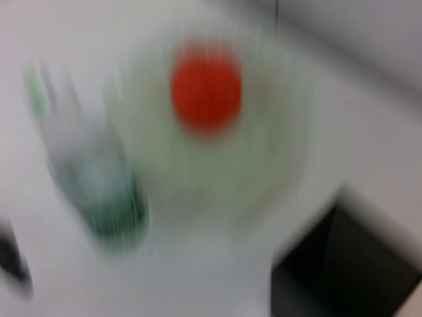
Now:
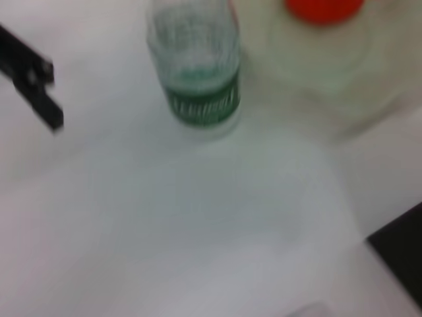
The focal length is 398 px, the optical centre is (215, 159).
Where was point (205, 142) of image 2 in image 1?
[124, 246]
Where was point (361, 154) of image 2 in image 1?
[255, 229]
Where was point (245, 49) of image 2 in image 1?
[152, 164]
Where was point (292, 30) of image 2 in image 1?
[187, 143]
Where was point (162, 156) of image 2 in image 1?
[87, 267]
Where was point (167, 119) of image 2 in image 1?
[90, 234]
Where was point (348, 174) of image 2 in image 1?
[247, 248]
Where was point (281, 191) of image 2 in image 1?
[193, 275]
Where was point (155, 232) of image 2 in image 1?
out of view
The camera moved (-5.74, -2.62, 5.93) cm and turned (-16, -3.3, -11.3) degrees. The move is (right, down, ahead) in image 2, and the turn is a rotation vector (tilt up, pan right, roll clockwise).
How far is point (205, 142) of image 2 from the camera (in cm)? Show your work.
In image 1: (124, 246)
Lens distortion: small
Corrected for the turn = (124, 246) rotated by (16, 3.3, 11.3) degrees = (145, 117)
Shift in x = 145 - 205 = -60 px
Pixels from centre = 145 - 215 = -70 px
Depth = (focal length · move right - pixels from centre · move ahead) / shift = (398 · (-5.74) - (-70) · 5.93) / (-60) = (-2284.52 - (-415.1)) / (-60) = -1869.42 / (-60) = 31.2 cm
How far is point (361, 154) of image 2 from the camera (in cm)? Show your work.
In image 1: (255, 229)
Lens distortion: small
Corrected for the turn = (255, 229) rotated by (16, 3.3, 11.3) degrees = (274, 127)
Shift in x = 274 - 361 = -87 px
Pixels from centre = 274 - 215 = 59 px
Depth = (focal length · move right - pixels from centre · move ahead) / shift = (398 · (-5.74) - 59 · 5.93) / (-87) = (-2284.52 - 349.87) / (-87) = -2634.39 / (-87) = 30.3 cm
